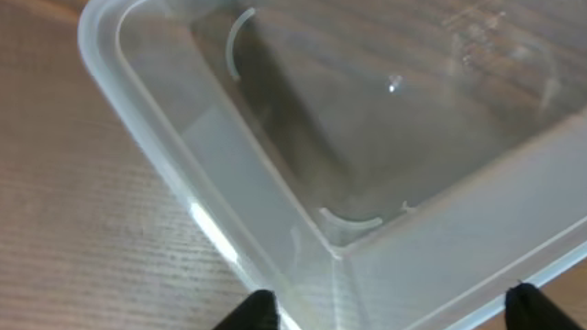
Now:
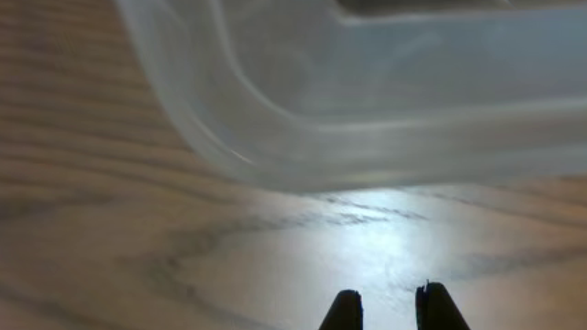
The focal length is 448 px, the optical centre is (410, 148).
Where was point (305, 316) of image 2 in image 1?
out of view
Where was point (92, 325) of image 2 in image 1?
out of view
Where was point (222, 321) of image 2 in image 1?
out of view
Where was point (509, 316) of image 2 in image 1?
out of view
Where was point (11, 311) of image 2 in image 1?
out of view
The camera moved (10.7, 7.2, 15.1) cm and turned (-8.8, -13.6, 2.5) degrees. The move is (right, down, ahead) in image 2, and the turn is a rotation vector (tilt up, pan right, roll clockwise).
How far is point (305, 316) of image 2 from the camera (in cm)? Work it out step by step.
In image 1: out of view, so can't triangulate
Depth by eye ≈ 19.9 cm
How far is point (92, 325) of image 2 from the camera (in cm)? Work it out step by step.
In image 1: out of view, so can't triangulate
Depth by eye ≈ 19.4 cm
